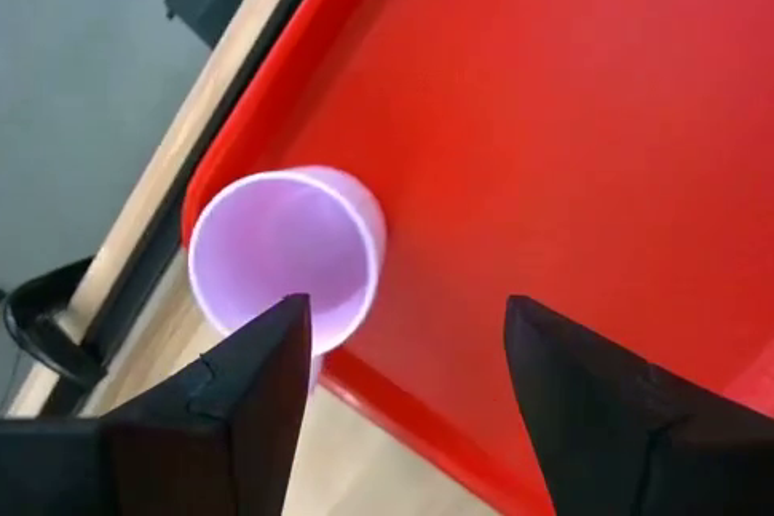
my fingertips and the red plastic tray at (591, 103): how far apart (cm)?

24.2cm

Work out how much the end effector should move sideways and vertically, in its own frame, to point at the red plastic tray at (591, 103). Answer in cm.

right by 11.8cm, up by 2.4cm

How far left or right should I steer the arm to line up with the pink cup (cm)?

left by 6.1cm

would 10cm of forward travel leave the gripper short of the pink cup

yes

